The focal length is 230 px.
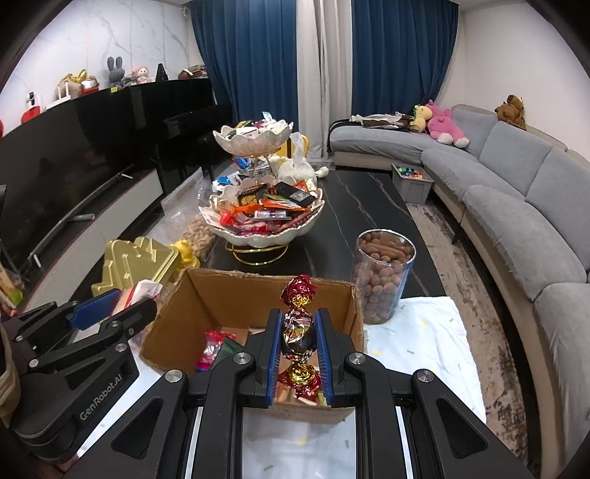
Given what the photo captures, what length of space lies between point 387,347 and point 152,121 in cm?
205.7

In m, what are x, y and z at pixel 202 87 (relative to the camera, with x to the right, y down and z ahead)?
(-1.059, -1.826, 1.844)

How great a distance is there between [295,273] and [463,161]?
151.6 centimetres

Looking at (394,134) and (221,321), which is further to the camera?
(394,134)

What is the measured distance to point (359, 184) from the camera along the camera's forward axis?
83.8 centimetres

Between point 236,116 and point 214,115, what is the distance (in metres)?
0.42

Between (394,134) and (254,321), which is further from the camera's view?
(394,134)

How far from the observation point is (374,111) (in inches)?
79.76

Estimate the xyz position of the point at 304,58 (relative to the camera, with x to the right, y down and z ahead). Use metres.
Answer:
(0.060, -1.973, 1.665)

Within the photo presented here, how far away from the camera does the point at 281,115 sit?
83.45 inches

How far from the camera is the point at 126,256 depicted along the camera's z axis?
11.63 inches

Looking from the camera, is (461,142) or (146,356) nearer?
(146,356)

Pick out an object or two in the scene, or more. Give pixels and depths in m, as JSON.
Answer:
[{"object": "candy", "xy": [299, 332], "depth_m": 0.107}, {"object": "two-tier snack stand", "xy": [262, 214], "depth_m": 0.457}]

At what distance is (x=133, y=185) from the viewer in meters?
1.16

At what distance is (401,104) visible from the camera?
6.292 feet

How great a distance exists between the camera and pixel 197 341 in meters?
0.31

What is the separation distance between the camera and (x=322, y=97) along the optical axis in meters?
1.96

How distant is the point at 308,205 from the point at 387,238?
19.2cm
